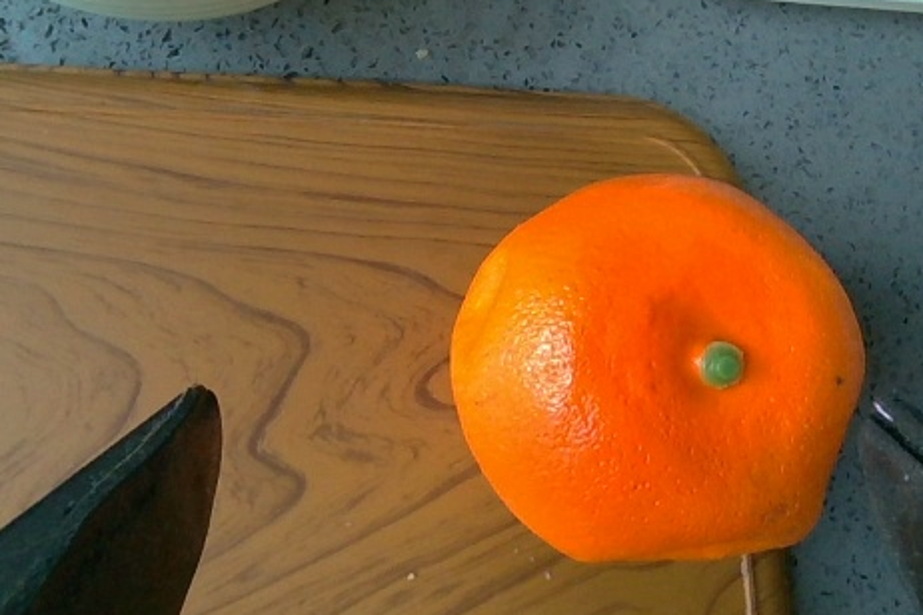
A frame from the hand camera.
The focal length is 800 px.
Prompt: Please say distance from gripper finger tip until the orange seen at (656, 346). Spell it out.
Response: Four centimetres.

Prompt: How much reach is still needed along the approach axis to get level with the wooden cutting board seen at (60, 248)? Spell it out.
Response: Seven centimetres.

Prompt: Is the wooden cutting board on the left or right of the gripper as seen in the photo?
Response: Left.

